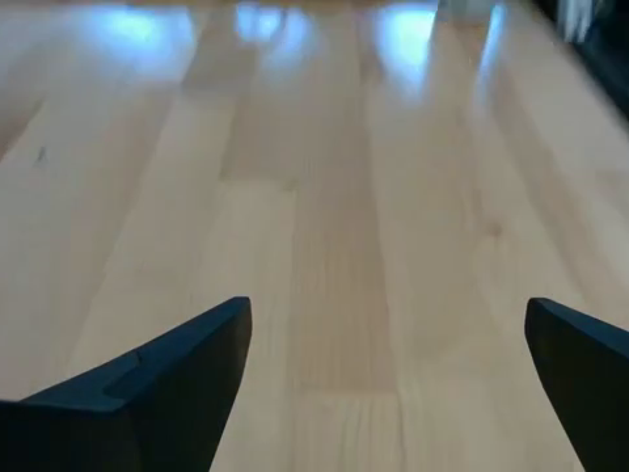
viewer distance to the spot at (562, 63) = 13.9 in
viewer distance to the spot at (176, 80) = 13.5 in
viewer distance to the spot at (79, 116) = 12.3 in
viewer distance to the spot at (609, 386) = 2.8 in
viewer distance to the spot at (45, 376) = 7.4 in
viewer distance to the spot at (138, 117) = 12.2 in
